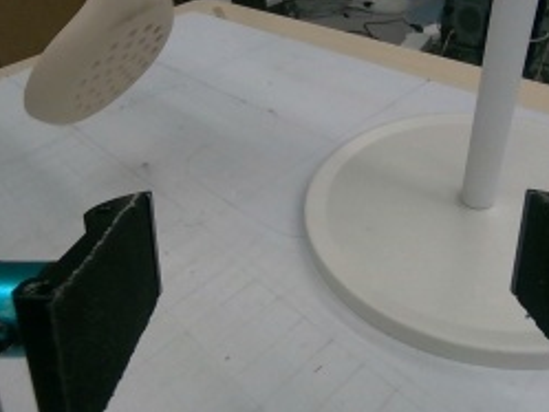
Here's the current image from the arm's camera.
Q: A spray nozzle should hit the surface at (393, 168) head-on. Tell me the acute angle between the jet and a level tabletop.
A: ~89°.
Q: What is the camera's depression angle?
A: ~39°.
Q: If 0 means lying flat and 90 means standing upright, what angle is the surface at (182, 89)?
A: ~0°.
